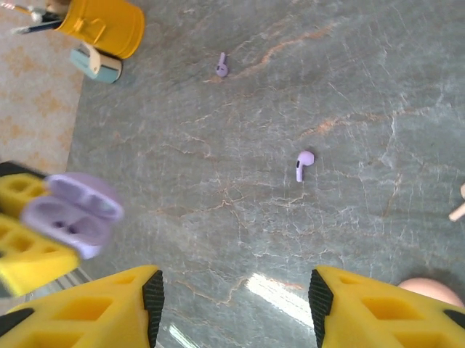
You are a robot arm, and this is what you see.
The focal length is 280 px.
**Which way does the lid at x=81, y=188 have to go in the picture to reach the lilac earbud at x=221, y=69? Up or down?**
up

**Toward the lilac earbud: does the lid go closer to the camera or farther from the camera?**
farther

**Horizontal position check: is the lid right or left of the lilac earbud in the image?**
left

